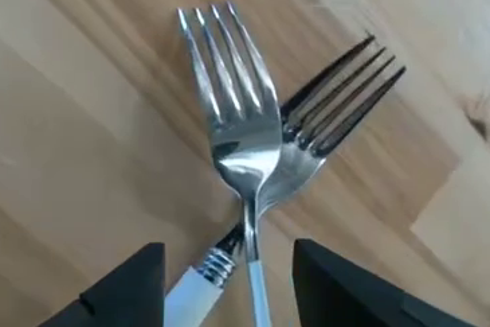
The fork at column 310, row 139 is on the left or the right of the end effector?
right
